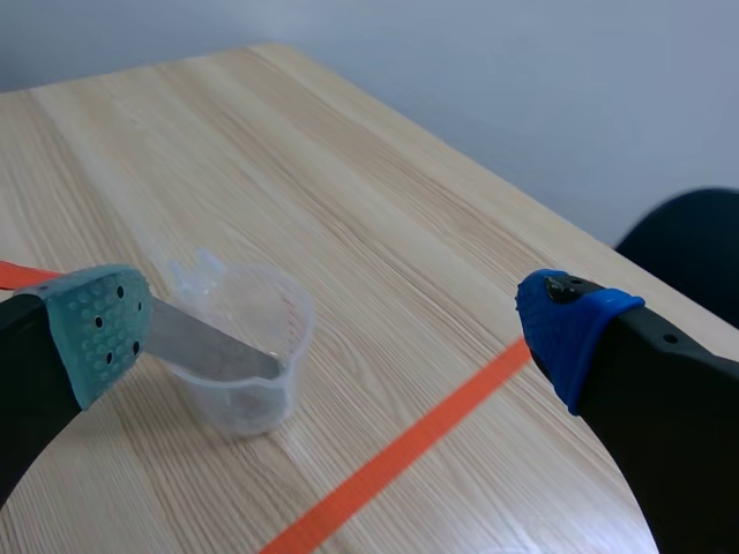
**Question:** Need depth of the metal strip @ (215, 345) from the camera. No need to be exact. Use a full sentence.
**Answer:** In this image, the depth of the metal strip @ (215, 345) is roughly 297 mm.

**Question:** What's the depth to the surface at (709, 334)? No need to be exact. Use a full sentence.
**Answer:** The surface at (709, 334) appears at a camera distance of 417 mm.

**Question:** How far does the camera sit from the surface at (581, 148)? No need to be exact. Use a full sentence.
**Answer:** The range from the camera to the surface at (581, 148) is 967 mm.

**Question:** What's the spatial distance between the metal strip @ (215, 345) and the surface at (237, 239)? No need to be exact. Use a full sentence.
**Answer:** The surface at (237, 239) lies at a distance from the metal strip @ (215, 345) of about 164 mm.

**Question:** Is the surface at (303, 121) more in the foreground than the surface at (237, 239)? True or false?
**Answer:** false

